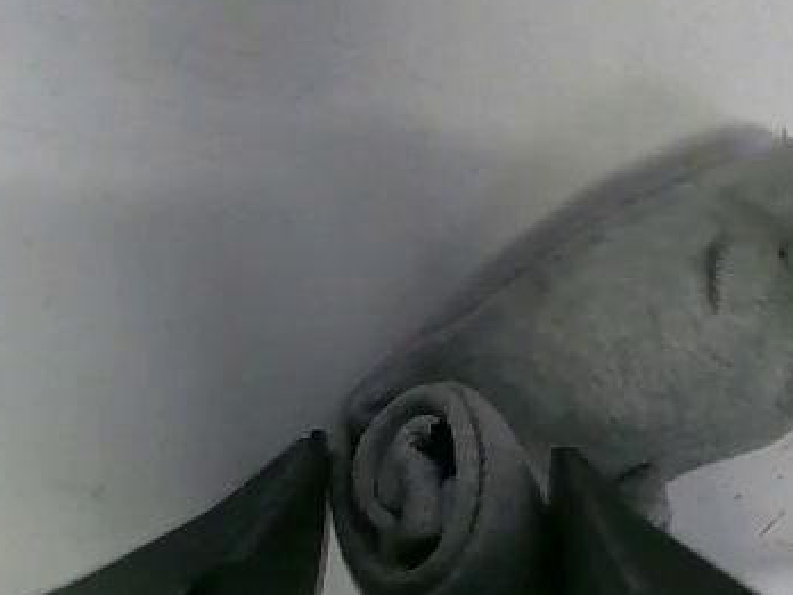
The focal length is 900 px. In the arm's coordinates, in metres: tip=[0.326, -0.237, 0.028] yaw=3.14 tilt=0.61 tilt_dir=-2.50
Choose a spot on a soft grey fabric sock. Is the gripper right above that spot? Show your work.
Soft grey fabric sock: pixel (673, 318)
Where the gripper would land: (439, 462)
Error right in the picture ≈ 0.049 m
Error up in the picture ≈ 0.014 m
Picture right, in the arm's axes = (cos(yaw), sin(yaw)) = (cos(3.14), sin(3.14)) = (-1.000, 0.002)
Picture up, in the arm's axes = (-sin(yaw), cos(yaw)) = (-0.002, -1.000)
Move = error right × picture right + error up × picture up = 0.049 × (-1.000, 0.002) + 0.014 × (-0.002, -1.000) = (-0.049, -0.014) m
Goal = tip + move = (0.326, -0.237) + (-0.049, -0.014) = (0.277, -0.251) m
Distance to move = √((-0.049)² + (-0.014)²) = 0.051 m
Lined up (within 0.02 m)? 0.051 ≥ 0.02, so no
